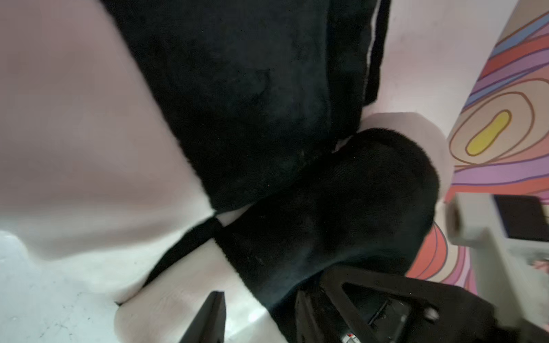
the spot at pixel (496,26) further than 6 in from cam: Yep.
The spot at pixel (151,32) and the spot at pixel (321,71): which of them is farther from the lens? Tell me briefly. The spot at pixel (321,71) is deeper.
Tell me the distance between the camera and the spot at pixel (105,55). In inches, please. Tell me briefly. About 3.0 in from the camera.
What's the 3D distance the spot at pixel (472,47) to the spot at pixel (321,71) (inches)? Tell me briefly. Roughly 12.9 in.
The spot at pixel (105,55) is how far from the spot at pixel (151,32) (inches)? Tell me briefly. About 0.7 in.
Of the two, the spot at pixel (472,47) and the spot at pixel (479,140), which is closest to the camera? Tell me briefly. It looks like the spot at pixel (472,47) is nearer.
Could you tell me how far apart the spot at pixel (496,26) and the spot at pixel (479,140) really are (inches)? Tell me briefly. About 8.7 in.
